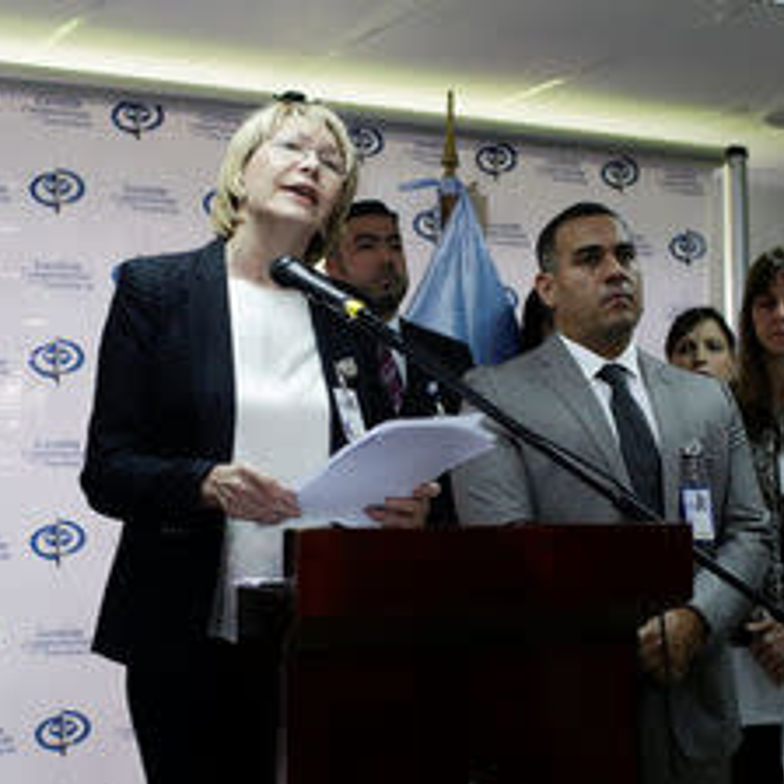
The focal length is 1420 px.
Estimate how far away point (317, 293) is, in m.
1.817
